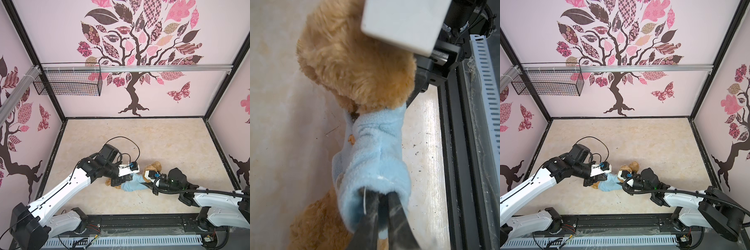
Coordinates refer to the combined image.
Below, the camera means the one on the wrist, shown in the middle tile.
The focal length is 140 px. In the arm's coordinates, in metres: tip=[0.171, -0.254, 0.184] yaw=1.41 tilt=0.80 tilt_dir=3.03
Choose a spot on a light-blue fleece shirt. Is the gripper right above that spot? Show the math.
Light-blue fleece shirt: pixel (374, 155)
Spot straight below the gripper: (385, 181)
Gap right in the picture ≈ -0.003 m
Gap up in the picture ≈ 0.026 m
Picture right, in the arm's axes = (cos(yaw), sin(yaw)) = (cos(1.41), sin(1.41)) = (0.160, 0.987)
Picture up, in the arm's axes = (-sin(yaw), cos(yaw)) = (-0.987, 0.160)
Move = gap right × picture right + gap up × picture up = -0.003 × (0.160, 0.987) + 0.026 × (-0.987, 0.160) = (-0.026, 0.001) m
Target = tip + move = (0.171, -0.254) + (-0.026, 0.001) = (0.145, -0.253) m
Length of the move = √((-0.026)² + 0.001²) = 0.026 m
Lined up (within 0.02 m)? 0.026 ≥ 0.02, so no
